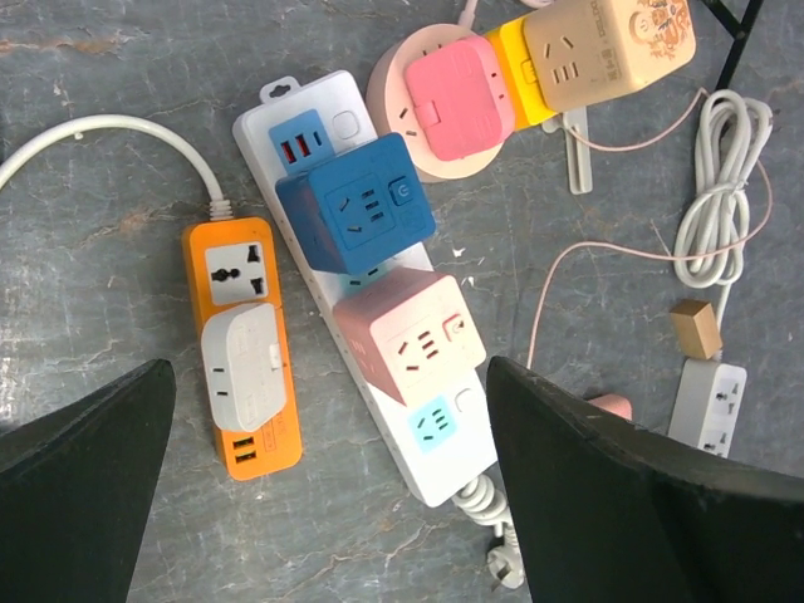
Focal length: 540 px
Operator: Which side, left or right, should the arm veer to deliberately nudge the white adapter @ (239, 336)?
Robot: left
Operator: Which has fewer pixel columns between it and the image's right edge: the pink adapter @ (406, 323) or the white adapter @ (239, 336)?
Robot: the pink adapter
